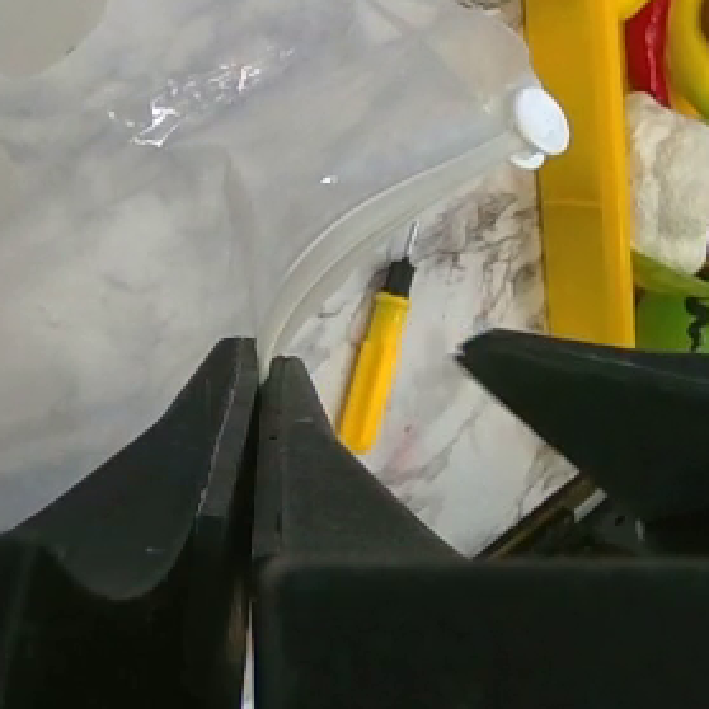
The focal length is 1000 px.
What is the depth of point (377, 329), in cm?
50.4
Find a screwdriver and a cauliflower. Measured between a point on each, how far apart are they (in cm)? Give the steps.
Screwdriver: pixel (377, 357), depth: about 50.2 cm
Cauliflower: pixel (677, 166), depth: about 57.1 cm
Difference across the image: about 20.5 cm
Depth difference = 57.1 - 50.2 = 6.9 cm
Total distance = sqrt(difference across the image^2 + depth difference^2) = sqrt(20.5^2 + 6.9^2) = 21.6 cm
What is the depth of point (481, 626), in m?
0.032
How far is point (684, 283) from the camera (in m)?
0.610
